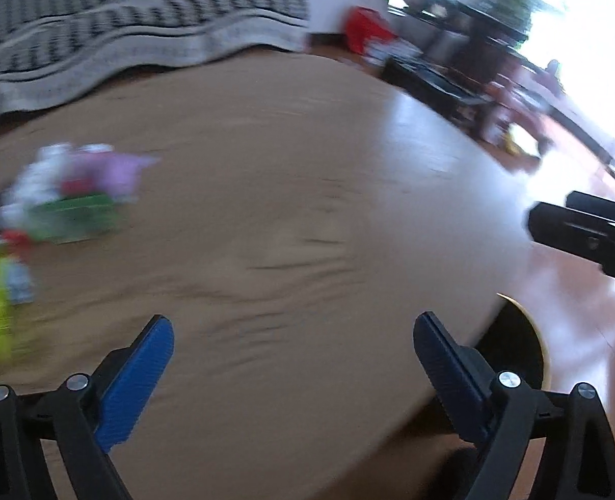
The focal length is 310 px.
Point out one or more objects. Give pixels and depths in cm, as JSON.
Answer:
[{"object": "desk", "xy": [289, 206], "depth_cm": 26.9}]

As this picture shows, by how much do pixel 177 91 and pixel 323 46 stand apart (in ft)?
6.45

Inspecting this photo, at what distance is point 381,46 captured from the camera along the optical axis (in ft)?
6.00

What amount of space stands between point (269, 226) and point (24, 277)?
217 millimetres

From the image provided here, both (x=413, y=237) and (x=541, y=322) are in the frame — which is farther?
(x=541, y=322)

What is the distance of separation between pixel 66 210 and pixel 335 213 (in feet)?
0.75

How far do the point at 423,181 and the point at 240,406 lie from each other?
0.28m

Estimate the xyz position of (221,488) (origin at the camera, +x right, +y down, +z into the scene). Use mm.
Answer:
(-46, 136, 133)

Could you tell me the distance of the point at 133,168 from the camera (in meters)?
0.24

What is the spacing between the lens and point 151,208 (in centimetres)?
24.3

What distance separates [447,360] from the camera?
0.09 m

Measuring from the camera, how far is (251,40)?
0.84 m

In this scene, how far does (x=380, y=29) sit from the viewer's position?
5.717 feet

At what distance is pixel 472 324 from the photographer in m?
0.22

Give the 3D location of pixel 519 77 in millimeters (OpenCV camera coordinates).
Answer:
(1288, -990, 1328)

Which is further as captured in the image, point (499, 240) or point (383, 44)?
point (383, 44)

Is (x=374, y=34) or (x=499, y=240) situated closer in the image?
(x=499, y=240)

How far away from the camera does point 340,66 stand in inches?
19.89
